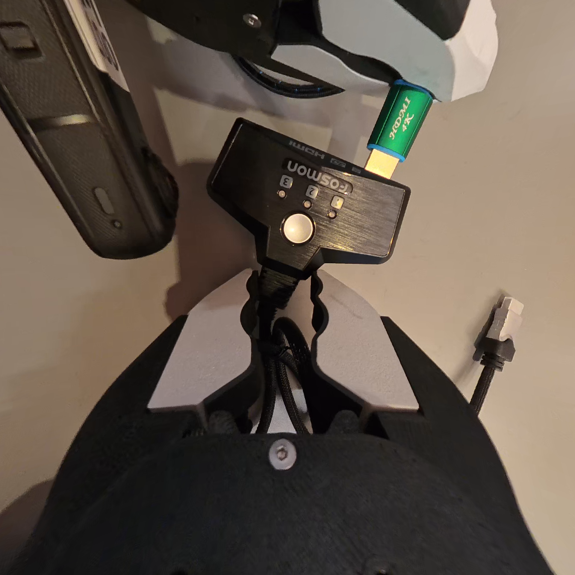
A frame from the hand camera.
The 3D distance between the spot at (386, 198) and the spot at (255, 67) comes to 12.1 cm.
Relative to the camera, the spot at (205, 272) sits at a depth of 15.9 cm.
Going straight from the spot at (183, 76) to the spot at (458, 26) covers 14.7 cm.
